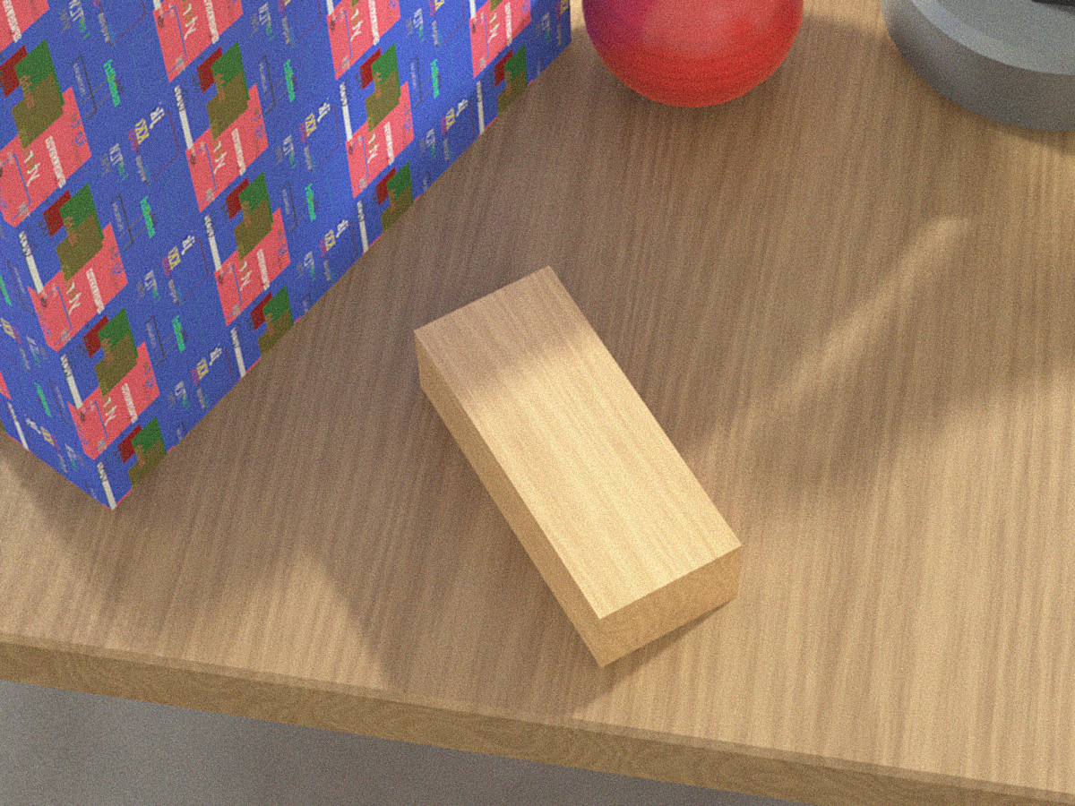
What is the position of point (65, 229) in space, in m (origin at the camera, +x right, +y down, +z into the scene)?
(-0.114, -0.042, 0.648)

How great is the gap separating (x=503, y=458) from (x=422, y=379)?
5.2cm

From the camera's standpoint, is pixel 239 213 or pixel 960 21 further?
pixel 960 21

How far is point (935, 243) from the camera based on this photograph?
0.787 m

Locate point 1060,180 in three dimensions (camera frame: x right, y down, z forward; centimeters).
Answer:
(15.6, -6.6, 79.8)

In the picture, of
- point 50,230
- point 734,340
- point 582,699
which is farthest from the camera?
point 734,340

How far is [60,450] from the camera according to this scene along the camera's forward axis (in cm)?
73.8

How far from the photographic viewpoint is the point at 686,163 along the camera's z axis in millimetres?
805

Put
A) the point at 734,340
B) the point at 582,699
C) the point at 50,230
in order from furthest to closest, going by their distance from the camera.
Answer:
1. the point at 734,340
2. the point at 582,699
3. the point at 50,230

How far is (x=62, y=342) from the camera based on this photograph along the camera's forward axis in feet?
2.217

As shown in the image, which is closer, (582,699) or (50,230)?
(50,230)

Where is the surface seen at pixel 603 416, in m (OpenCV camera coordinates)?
(0.018, 0.004, 0.725)

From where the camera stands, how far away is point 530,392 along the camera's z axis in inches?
28.74

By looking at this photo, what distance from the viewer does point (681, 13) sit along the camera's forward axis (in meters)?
0.768

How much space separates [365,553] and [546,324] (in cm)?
8.1

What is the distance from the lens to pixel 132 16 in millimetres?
622

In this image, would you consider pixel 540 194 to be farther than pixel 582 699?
Yes

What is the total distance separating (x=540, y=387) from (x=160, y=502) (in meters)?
0.113

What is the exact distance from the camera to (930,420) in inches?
29.76

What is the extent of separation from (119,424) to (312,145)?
92 millimetres

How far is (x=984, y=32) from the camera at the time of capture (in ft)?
2.569

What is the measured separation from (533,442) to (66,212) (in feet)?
0.485

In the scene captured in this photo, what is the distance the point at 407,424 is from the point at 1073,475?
0.616ft
